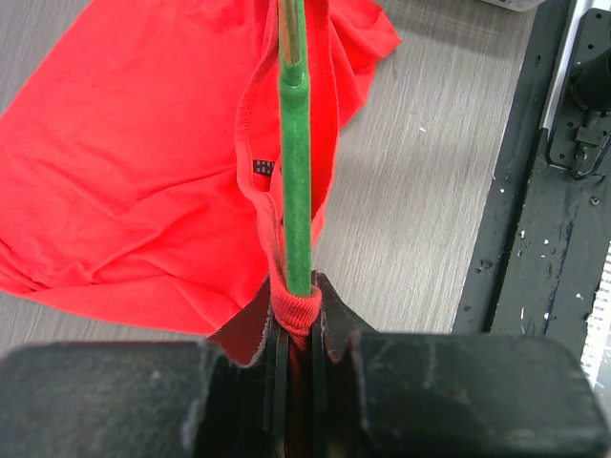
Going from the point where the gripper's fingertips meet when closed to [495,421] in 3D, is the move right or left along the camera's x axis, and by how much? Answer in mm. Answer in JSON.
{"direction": "right", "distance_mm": 19}

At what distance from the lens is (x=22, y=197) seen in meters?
0.47

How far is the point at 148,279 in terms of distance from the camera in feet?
1.46

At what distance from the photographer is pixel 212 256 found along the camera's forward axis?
17.62 inches

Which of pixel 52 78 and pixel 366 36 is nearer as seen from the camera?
pixel 366 36

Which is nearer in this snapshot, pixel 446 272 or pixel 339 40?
pixel 339 40

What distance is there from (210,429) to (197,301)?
0.42m

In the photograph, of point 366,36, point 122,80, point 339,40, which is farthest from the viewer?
point 122,80

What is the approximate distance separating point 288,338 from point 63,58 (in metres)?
0.56

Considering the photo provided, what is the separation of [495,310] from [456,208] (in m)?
0.13

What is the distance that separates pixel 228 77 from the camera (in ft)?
1.54

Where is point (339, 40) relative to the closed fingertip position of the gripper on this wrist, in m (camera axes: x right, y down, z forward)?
(0.036, -0.208, 0.221)

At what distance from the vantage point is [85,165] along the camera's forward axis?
468 millimetres

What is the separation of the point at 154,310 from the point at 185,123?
0.23 m

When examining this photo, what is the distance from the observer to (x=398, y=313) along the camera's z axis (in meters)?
0.44

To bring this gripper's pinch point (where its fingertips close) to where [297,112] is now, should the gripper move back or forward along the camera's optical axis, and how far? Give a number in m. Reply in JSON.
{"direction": "back", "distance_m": 0.058}

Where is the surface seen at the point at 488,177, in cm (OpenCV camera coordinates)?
(22.1, -6.4, 45.2)

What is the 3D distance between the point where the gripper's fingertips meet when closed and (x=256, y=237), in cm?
30.4

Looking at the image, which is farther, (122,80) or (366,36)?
(122,80)

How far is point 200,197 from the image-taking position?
45.1 centimetres

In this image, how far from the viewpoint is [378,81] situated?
0.47 meters

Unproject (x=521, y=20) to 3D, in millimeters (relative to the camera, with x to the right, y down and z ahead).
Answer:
(270, -264, 465)

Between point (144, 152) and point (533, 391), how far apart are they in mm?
502

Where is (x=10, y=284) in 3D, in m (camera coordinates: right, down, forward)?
(-0.361, 0.066, 0.453)

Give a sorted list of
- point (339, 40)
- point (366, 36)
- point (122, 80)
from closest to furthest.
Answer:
1. point (339, 40)
2. point (366, 36)
3. point (122, 80)

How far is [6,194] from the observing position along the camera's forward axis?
0.47 meters

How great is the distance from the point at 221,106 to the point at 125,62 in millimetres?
141
